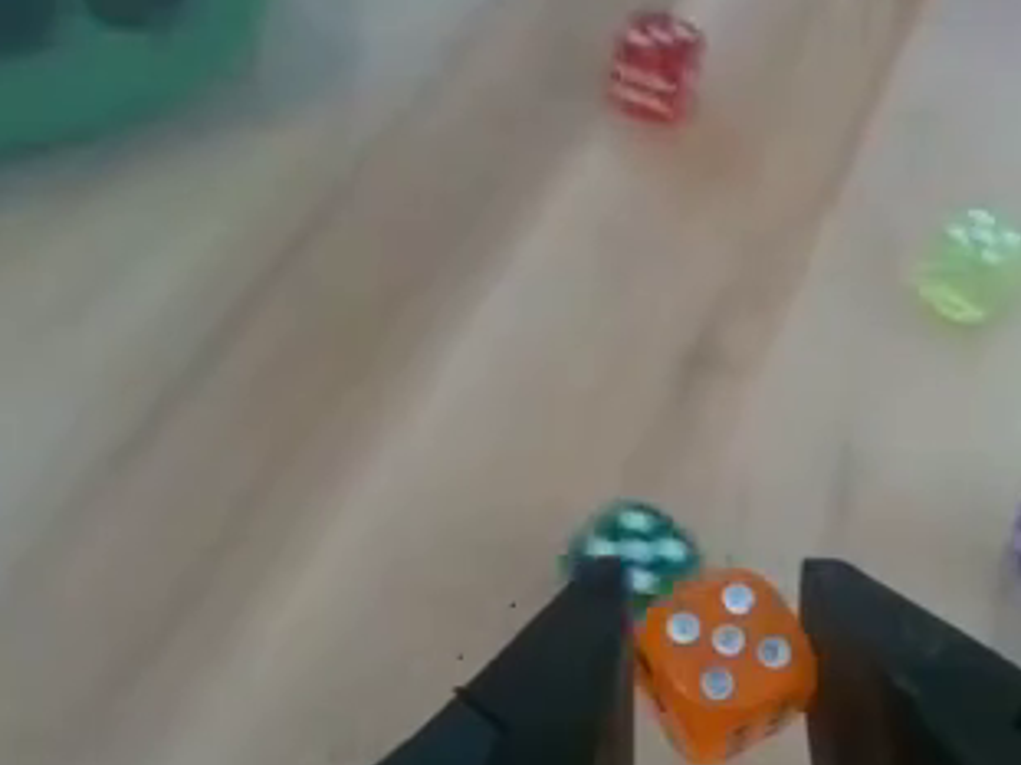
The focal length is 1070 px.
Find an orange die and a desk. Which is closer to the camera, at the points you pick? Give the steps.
Orange die: pixel (723, 658), depth ≈ 9.7 cm
Desk: pixel (392, 379), depth ≈ 15.9 cm
Depths: 9.7 < 15.9
Answer: orange die
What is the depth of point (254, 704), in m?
0.130
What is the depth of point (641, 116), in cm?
19.6
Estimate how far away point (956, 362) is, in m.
0.170
